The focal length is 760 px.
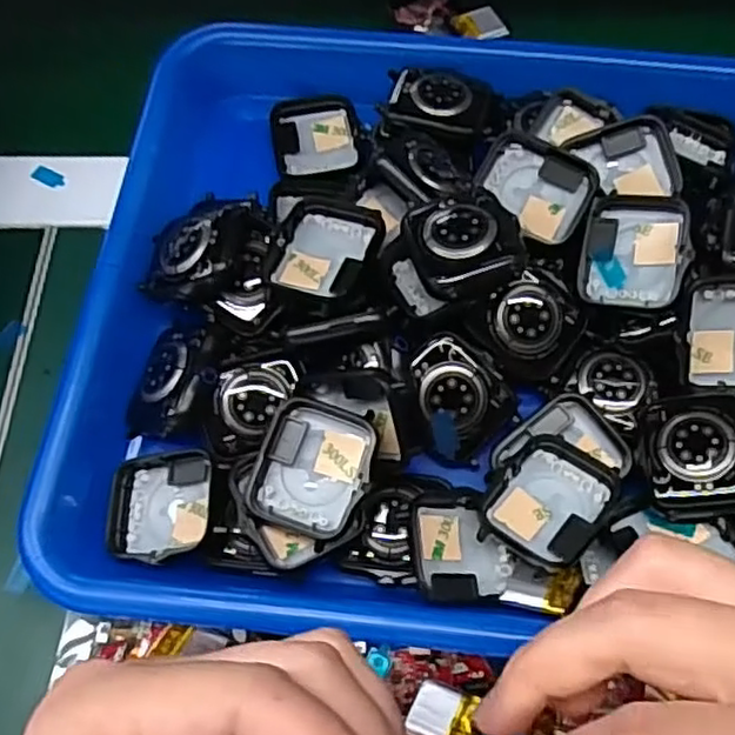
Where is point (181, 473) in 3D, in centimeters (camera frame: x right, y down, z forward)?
(-6.4, 3.7, 27.0)

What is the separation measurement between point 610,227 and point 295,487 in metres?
0.148

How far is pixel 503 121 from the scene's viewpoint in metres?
0.317

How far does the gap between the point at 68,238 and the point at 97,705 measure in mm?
249

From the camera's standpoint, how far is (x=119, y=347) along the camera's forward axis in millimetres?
282

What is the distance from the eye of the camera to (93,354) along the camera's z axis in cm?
27.5

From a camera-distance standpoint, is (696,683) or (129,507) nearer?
(696,683)

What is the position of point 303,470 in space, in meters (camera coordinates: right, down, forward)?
(-0.021, 0.035, 0.257)

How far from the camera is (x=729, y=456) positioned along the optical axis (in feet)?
0.773

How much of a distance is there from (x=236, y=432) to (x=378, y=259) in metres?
0.078

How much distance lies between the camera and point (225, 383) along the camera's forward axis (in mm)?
271

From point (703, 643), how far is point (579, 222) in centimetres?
16.4

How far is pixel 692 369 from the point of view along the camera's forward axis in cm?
26.5

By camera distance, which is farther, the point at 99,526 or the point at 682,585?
the point at 99,526

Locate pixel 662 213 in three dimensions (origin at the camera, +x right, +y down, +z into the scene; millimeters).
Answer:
(107, -56, 271)

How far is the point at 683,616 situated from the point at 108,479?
0.192 meters

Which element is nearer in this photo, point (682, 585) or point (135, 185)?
point (682, 585)

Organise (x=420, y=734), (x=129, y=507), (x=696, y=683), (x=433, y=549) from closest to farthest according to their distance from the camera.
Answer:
(x=696, y=683)
(x=420, y=734)
(x=433, y=549)
(x=129, y=507)

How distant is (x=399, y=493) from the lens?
0.261m

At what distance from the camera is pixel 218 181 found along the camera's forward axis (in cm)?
33.2

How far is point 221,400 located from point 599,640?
0.498 ft

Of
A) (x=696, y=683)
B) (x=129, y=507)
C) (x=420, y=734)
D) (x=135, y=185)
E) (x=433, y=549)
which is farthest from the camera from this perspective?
(x=135, y=185)

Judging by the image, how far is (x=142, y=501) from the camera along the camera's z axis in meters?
0.273
